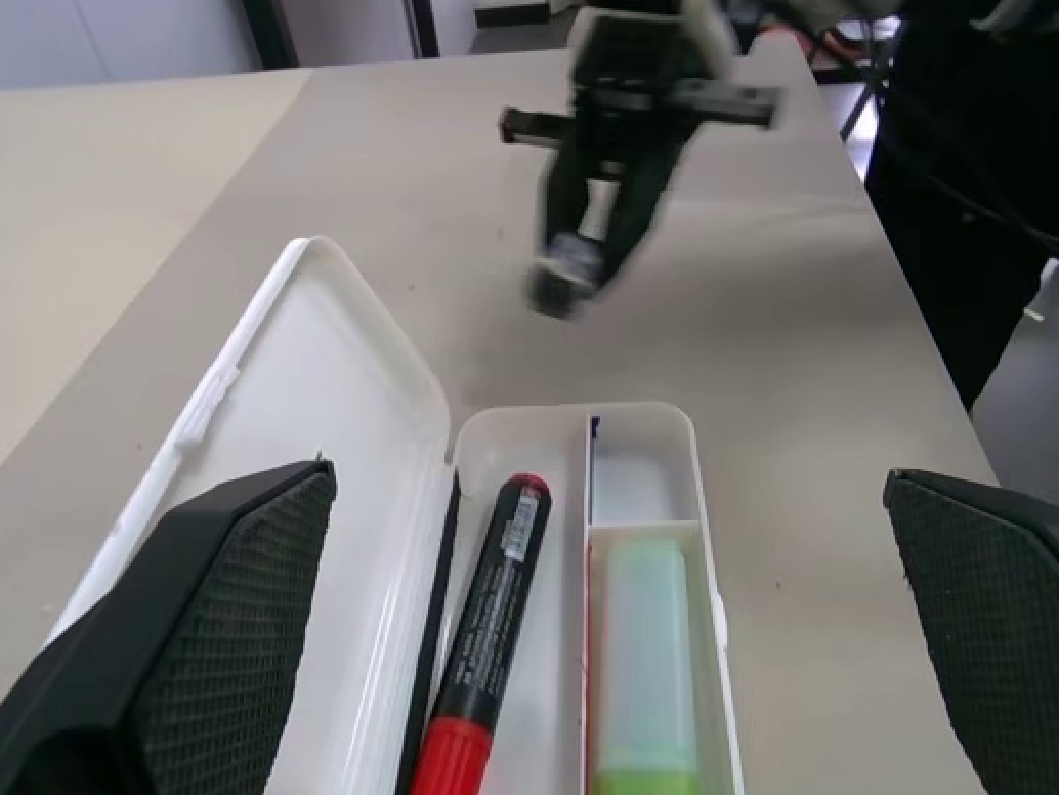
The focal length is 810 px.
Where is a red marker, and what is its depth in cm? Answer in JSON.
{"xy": [457, 744], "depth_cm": 22.0}
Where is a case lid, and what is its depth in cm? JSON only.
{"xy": [316, 375], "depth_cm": 23.8}
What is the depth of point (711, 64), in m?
0.281
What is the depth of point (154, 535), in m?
0.073
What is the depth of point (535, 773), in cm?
22.8
